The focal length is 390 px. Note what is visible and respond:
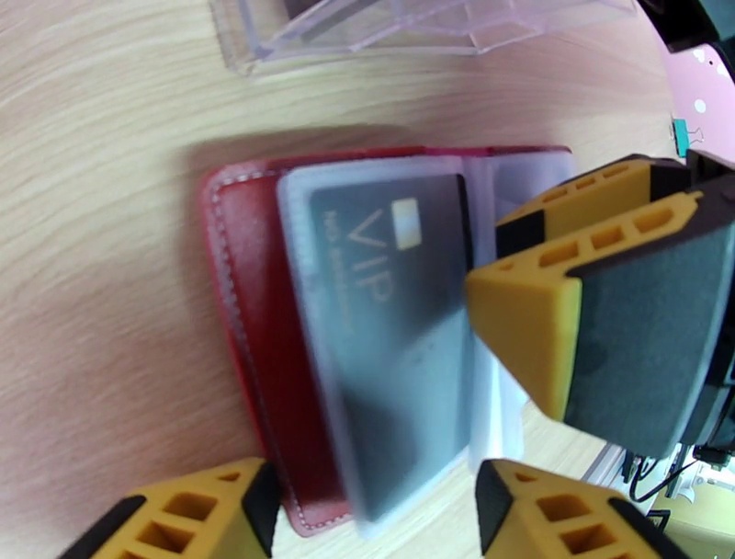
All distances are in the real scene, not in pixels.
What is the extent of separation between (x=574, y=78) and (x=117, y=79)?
0.212 metres

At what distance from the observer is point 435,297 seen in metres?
0.102

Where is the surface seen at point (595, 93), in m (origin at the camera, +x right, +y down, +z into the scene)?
(0.140, -0.119, 0.183)

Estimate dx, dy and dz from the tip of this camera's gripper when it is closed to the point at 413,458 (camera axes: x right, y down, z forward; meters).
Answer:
(0.011, 0.002, 0.015)

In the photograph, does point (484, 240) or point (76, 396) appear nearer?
point (76, 396)

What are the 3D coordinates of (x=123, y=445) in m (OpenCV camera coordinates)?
(-0.059, 0.038, 0.071)

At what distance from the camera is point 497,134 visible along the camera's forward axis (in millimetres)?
130

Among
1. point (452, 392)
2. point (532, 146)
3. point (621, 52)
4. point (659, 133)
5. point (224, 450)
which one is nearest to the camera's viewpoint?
point (224, 450)

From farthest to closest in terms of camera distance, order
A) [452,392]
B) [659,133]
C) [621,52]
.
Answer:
[659,133]
[621,52]
[452,392]

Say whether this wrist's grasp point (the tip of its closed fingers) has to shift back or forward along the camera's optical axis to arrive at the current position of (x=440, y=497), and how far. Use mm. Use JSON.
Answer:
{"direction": "forward", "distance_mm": 42}

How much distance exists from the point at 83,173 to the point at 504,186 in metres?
0.121

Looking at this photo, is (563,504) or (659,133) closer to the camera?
(563,504)

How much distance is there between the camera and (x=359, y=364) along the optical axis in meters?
0.089

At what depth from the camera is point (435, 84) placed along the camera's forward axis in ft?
0.366

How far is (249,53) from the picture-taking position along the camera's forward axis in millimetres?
79

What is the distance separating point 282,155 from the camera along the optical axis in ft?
0.288

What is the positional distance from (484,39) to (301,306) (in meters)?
0.124

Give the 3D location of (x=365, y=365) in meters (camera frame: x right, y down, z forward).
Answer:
(-0.001, 0.018, 0.090)

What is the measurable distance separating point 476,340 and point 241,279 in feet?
0.238

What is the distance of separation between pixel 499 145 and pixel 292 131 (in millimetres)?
81

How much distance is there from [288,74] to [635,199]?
105 mm

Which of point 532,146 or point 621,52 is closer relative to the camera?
point 532,146

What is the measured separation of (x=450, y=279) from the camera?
0.343ft

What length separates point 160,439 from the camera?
0.251 ft

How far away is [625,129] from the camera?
0.213 meters

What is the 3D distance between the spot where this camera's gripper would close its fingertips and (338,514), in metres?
0.025

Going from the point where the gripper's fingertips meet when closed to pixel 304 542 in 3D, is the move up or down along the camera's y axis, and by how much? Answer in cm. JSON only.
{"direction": "down", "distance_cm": 3.3}
